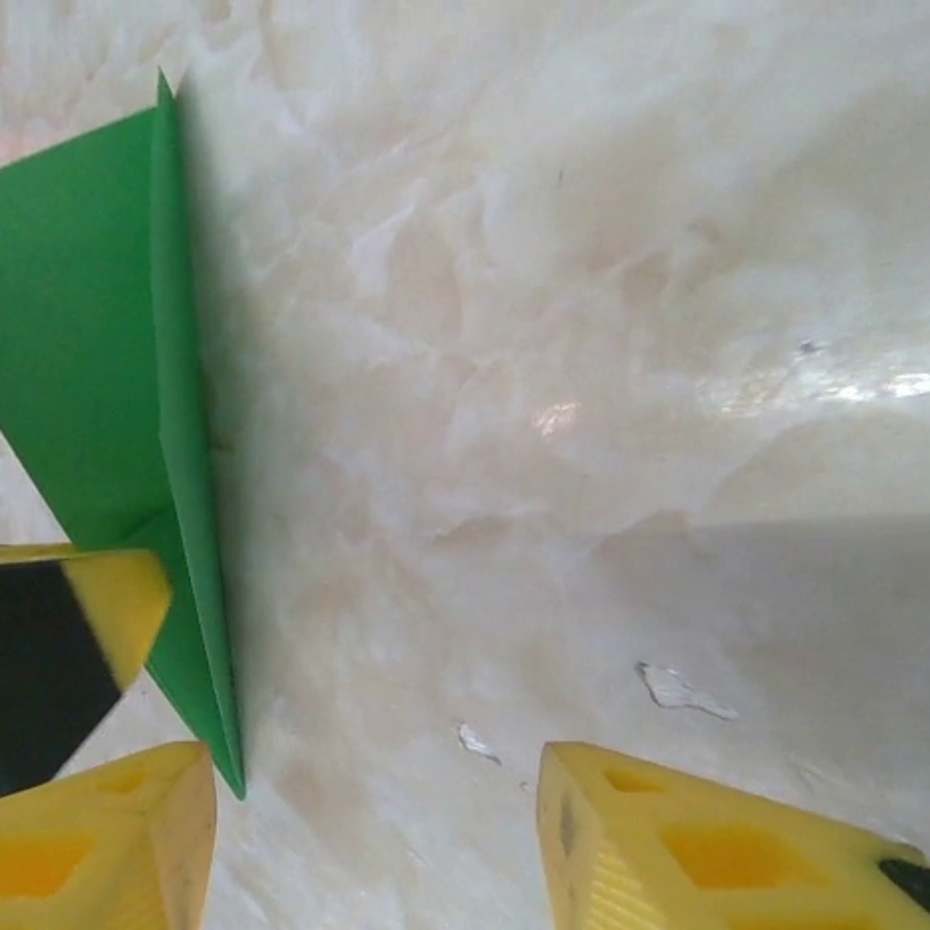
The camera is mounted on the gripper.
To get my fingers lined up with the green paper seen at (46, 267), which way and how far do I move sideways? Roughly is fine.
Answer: 9 cm to the left
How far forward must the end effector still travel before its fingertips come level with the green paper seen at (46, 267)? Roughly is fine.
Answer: 15 cm
